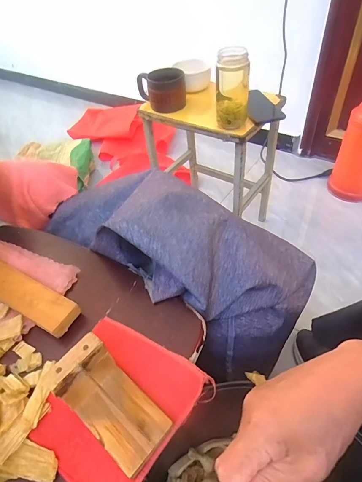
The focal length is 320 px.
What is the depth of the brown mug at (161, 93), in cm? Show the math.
Edges: (138, 89), (186, 89)
Physical size across the line of sight ≈ 12.2 cm
Size in the image = 186 - 138 = 48 px
Distance from the camera = focal length * physical size / size in the image = 320 * 12.2 / 48 = 81.3 cm
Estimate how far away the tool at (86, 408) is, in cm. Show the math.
Edges: (99, 333), (98, 481)
Physical size across the line of sight ≈ 14.5 cm
Size in the image = sqrt((99 - 98)^2 + (481 - 333)^2) = 148 px
Distance from the camera = focal length * physical size / size in the image = 320 * 14.5 / 148 = 31.4 cm
